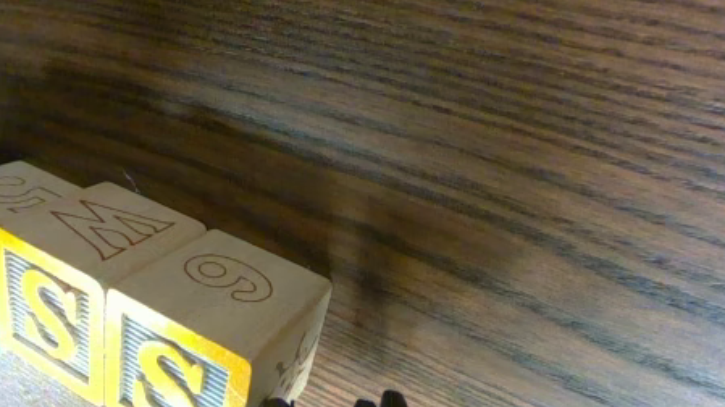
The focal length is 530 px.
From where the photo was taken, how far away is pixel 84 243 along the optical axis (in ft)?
0.302

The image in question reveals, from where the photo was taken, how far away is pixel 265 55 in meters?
0.094

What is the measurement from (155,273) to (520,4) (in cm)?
7.2

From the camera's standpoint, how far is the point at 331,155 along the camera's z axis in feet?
0.312

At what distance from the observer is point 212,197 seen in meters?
0.107

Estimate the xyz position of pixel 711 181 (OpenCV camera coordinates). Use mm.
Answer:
(47, -3, 77)

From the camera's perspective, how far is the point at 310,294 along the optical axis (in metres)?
0.097

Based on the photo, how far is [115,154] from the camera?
0.114 metres

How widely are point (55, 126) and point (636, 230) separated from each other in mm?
121

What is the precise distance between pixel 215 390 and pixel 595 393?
63 millimetres

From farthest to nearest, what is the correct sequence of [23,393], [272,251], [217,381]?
[23,393], [272,251], [217,381]

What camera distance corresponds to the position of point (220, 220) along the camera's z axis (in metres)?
0.108

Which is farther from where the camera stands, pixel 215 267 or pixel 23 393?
pixel 23 393

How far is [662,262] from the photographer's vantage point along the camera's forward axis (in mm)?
82

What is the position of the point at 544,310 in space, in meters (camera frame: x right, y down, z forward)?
(0.030, 0.018, 0.090)

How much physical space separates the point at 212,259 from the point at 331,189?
27 millimetres

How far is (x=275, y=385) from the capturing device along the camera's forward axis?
0.090 meters

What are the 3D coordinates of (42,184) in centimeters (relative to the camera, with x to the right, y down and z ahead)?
(-7.5, -0.5, 11.4)

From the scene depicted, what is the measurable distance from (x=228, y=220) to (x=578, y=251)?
6.5 centimetres

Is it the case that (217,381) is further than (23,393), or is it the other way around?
(23,393)

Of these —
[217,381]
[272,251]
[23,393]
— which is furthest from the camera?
[23,393]

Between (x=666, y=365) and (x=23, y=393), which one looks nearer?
(x=666, y=365)

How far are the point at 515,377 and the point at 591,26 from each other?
58 millimetres
